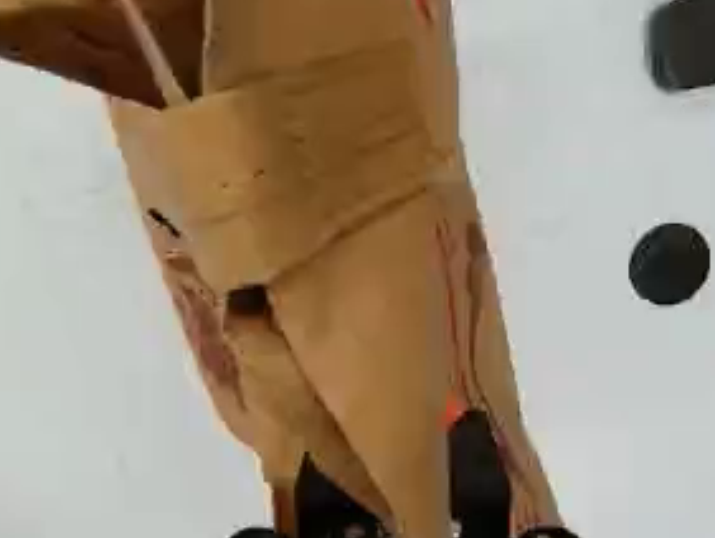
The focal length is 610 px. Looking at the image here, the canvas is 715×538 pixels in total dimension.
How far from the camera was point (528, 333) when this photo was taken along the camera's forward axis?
1.673 feet

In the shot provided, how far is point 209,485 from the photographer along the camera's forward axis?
0.521 m

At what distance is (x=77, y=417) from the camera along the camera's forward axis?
50.3cm

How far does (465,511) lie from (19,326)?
0.452m

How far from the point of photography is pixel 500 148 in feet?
1.568

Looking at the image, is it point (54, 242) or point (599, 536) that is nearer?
point (54, 242)

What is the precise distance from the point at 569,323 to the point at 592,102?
0.600 feet

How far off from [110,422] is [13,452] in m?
0.081

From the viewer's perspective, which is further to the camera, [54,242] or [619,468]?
[619,468]

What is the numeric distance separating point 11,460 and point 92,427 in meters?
0.071

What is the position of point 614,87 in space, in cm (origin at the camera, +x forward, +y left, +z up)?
(47.4, -20.4, 14.4)

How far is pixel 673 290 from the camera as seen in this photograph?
511 mm

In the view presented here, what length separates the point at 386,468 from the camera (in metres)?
0.098

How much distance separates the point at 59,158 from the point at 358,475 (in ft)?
1.432

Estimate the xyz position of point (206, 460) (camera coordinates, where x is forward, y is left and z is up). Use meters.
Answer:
(0.516, 0.126, -0.162)

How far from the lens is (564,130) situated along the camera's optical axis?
0.478 m

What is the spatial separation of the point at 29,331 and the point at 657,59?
530 mm

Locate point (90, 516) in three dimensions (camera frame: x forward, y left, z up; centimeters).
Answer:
(52.3, 22.5, -21.0)

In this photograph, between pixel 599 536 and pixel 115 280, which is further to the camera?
pixel 599 536

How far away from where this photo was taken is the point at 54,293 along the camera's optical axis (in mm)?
482

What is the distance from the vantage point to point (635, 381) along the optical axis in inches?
20.67
